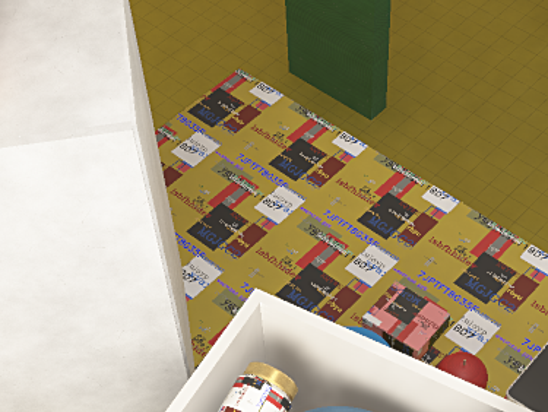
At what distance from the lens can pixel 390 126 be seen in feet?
8.823

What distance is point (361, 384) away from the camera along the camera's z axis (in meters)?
1.099

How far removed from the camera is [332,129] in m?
1.560

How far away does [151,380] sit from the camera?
3.720 ft

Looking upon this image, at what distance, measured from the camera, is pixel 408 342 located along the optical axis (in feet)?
4.182

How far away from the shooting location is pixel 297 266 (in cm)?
139.6

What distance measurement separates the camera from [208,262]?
1.409 m
